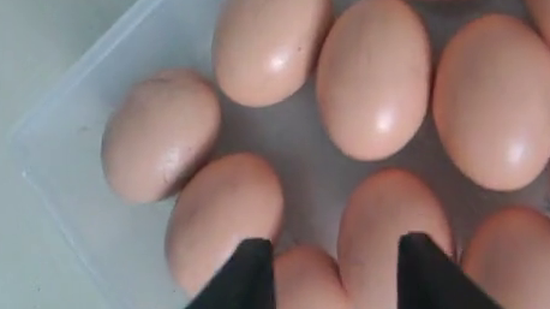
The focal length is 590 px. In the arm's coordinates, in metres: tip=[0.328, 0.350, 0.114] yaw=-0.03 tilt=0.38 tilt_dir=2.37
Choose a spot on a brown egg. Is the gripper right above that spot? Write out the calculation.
Brown egg: pixel (498, 95)
Going straight down, the gripper lands at: (400, 185)
Offset right in the image ≈ 0.031 m
Offset up in the image ≈ 0.033 m
Image right, in the arm's axes = (cos(yaw), sin(yaw)) = (cos(-0.03), sin(-0.03)) = (1.000, -0.030)
Image up, in the arm's axes = (-sin(yaw), cos(yaw)) = (0.030, 1.000)
Move = offset right × image right + offset up × image up = 0.031 × (1.000, -0.030) + 0.033 × (0.030, 1.000) = (0.032, 0.032) m
Goal = tip + move = (0.328, 0.350) + (0.032, 0.032) = (0.360, 0.382) m
Distance to move = √(0.032² + 0.032²) = 0.045 m
Lined up (within 0.02 m)? 0.045 ≥ 0.02, so no
